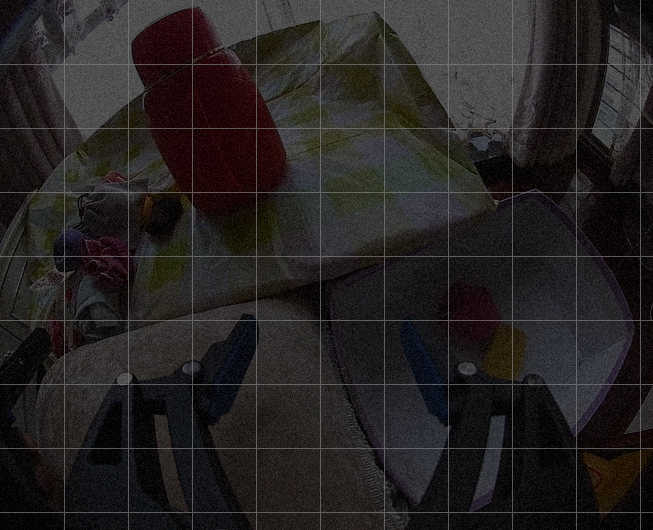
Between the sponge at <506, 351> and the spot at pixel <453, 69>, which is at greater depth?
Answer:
the spot at pixel <453, 69>
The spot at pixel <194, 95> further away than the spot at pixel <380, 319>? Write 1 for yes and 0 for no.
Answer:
0
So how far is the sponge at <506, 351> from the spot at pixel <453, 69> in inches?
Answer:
about 38.2 in
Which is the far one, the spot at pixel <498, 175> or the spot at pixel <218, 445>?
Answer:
the spot at pixel <498, 175>
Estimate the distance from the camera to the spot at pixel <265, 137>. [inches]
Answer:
about 9.3 in
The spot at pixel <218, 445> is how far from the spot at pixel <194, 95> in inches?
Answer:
about 9.4 in
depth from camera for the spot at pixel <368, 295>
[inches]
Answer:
about 10.4 in
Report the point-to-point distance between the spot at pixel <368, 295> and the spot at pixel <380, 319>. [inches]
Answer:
about 2.4 in
